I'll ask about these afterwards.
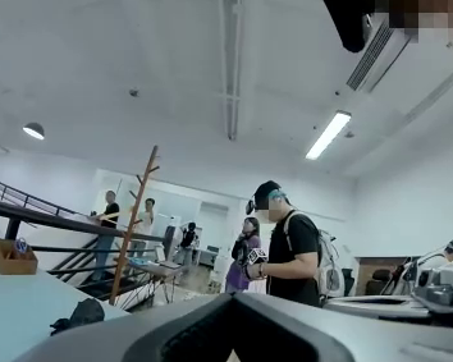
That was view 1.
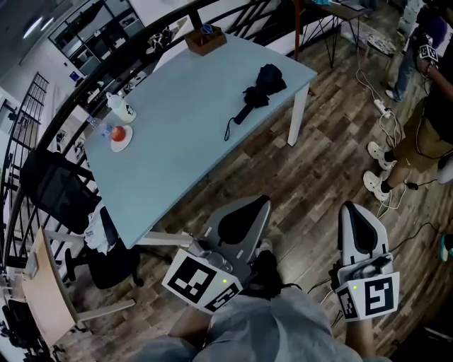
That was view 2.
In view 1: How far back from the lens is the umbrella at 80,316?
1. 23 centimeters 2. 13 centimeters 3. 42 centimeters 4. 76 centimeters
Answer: 3
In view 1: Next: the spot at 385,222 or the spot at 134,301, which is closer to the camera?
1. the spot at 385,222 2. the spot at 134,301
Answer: 2
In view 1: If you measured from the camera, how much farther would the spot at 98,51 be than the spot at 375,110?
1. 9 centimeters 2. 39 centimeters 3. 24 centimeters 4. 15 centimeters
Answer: 2
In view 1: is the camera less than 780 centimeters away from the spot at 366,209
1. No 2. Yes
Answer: 2
